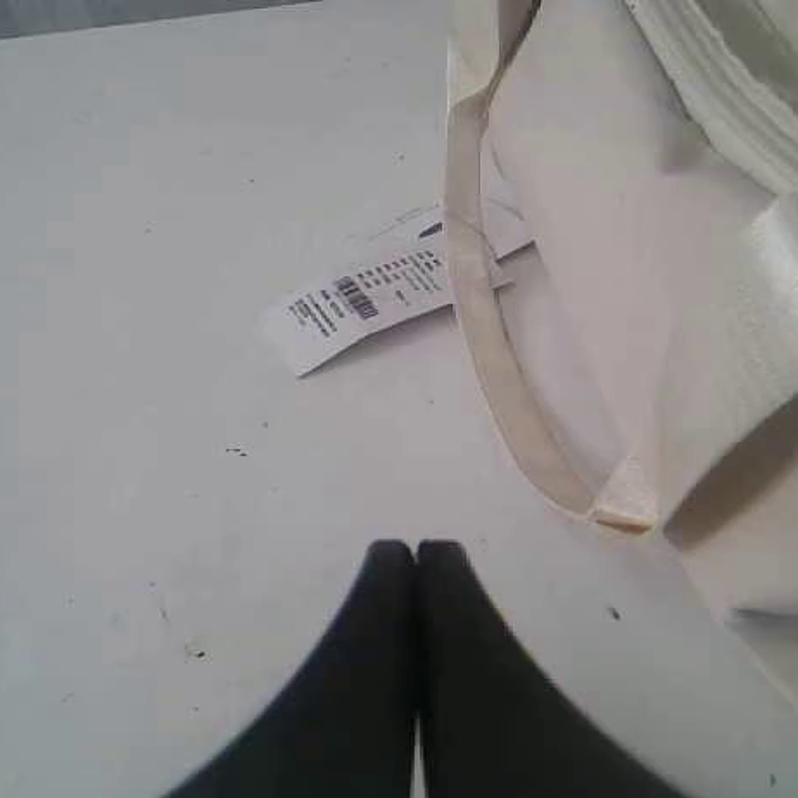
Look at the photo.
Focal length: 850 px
Operator: Forward gap along the gripper's pointing direction between gripper tips and the cream webbing strap seen at column 500, row 363? No need to be exact.
Robot: 21 centimetres
Operator: From the wrist camera view, is the cream webbing strap seen at column 500, row 363 on the gripper's left side?
Robot: no
